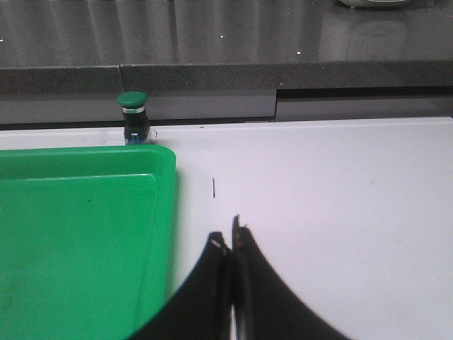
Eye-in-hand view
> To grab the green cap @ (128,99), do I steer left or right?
left
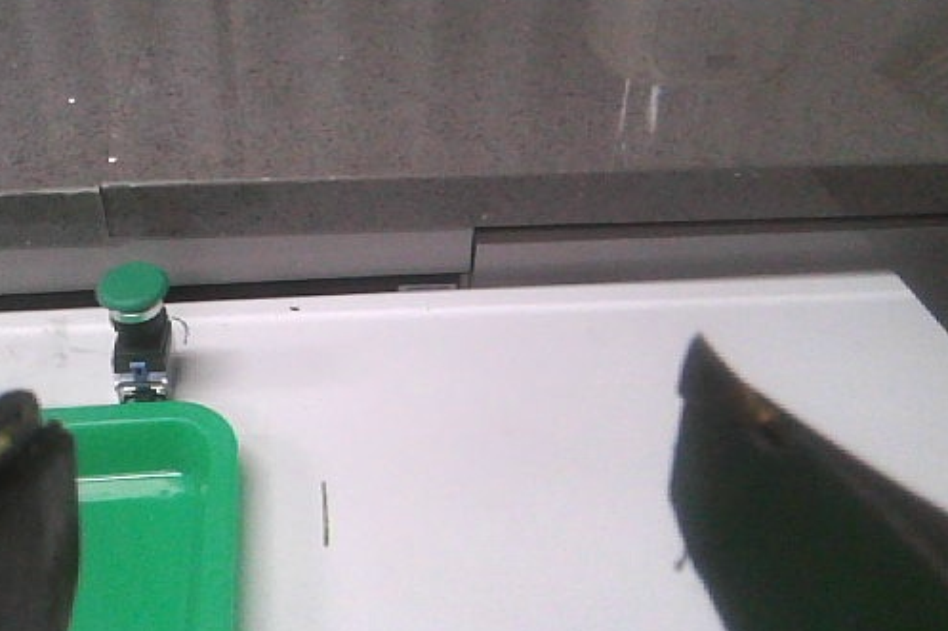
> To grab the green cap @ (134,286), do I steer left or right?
left
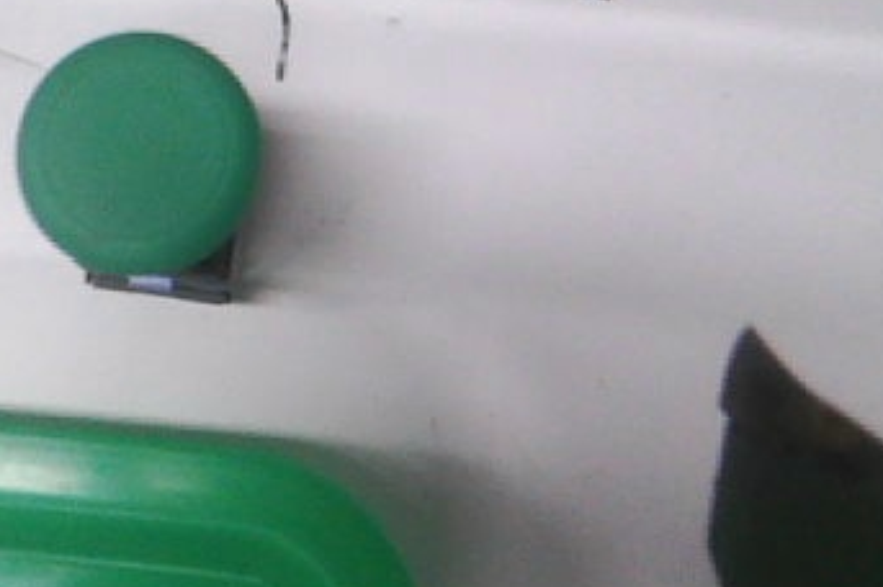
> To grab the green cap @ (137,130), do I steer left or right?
left
